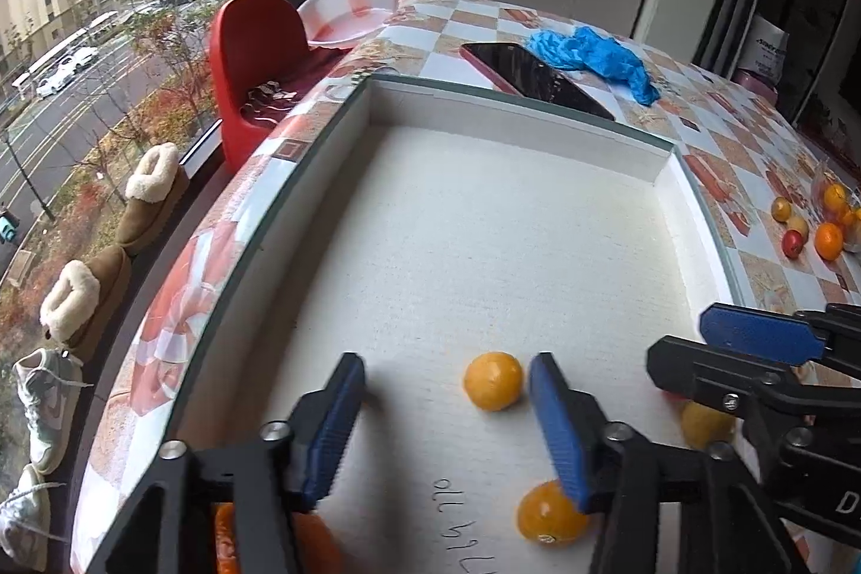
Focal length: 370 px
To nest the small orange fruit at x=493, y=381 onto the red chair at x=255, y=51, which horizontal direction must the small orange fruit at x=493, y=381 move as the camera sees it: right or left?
left

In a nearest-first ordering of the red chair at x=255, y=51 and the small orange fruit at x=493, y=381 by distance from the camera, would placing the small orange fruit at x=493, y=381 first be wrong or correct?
correct

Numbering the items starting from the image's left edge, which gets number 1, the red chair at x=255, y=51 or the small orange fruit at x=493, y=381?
the red chair

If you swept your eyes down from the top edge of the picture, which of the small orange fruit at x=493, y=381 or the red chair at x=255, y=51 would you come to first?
the red chair

